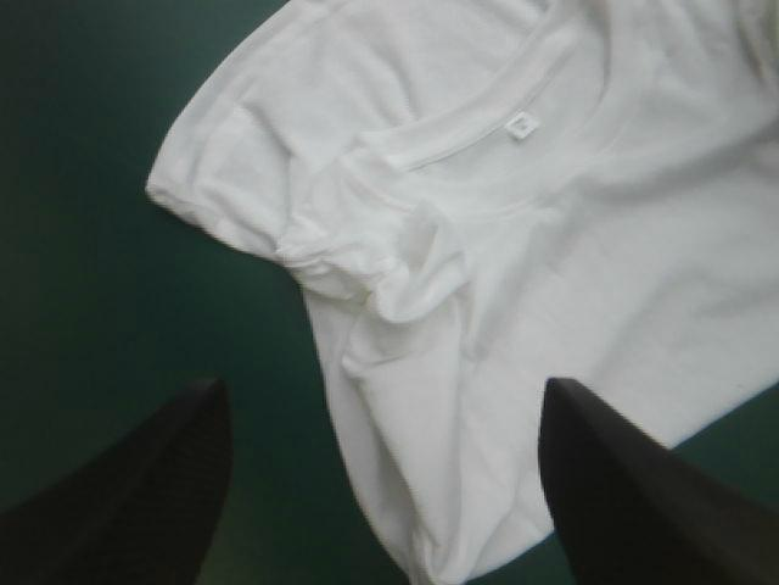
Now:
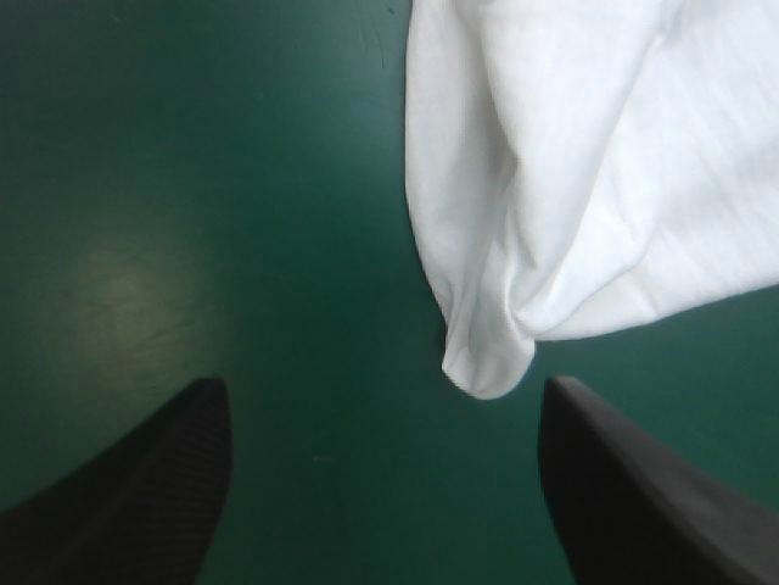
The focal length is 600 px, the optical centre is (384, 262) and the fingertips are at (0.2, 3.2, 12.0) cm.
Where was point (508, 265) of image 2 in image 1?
[424, 546]
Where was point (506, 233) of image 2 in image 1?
[416, 525]
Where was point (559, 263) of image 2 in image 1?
[456, 533]
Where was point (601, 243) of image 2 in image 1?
[485, 502]
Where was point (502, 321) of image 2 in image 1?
[431, 583]
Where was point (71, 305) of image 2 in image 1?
out of view
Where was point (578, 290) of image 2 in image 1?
[476, 544]
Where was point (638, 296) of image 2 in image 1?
[527, 523]
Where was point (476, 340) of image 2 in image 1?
out of view
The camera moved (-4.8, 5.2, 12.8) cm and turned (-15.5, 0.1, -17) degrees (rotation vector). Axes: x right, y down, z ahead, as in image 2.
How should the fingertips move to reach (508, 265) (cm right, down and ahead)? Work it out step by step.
In image 1: (424, 546)
Lens distortion: small
With the camera's turn undone = (424, 546) rotated by (15.5, -0.1, 17) degrees = (365, 367)
Disparity in x = 365 - 508 = -143 px
Pixels from centre = 365 - 384 = -19 px
Depth = (focal length * move right - pixels from centre * move ahead) / disparity = (600 * (-4.8) - (-19) * 12.8) / (-143) = (-2880 - (-243.2)) / (-143) = -2636.8 / (-143) = 18.4 cm
Right of the camera = (x - centre x) * depth / focal length = (508 - 384) * 18.4 / 600 = 3.8 cm
Down from the camera = (y - centre y) * depth / focal length = (265 - 262) * 18.4 / 600 = 0.1 cm
Offset = (right, down, depth) - fingertips = (3.8, 0.1, 18.4) - (0.2, 3.2, 12.0) = (3.6, -3.1, 6.4) cm
If I closed now, would that point be between the fingertips? no
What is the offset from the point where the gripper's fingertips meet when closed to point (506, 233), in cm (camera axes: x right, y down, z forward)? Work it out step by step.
In image 1: (416, 525)
Lens distortion: small
With the camera's turn undone = (416, 525) rotated by (15.5, -0.1, 17) degrees = (363, 348)
Disparity in x = 363 - 506 = -143 px
Pixels from centre = 363 - 384 = -21 px
Depth = (focal length * move right - pixels from centre * move ahead) / disparity = (600 * (-4.8) - (-21) * 12.8) / (-143) = (-2880 - (-268.8)) / (-143) = -2611.2 / (-143) = 18.3 cm
Right of the camera = (x - centre x) * depth / focal length = (506 - 384) * 18.3 / 600 = 3.7 cm
Down from the camera = (y - centre y) * depth / focal length = (233 - 262) * 18.3 / 600 = -0.9 cm
Offset = (right, down, depth) - fingertips = (3.7, -0.9, 18.3) - (0.2, 3.2, 12.0) = (3.5, -4.1, 6.3) cm
If I closed now, would that point be between the fingertips? no
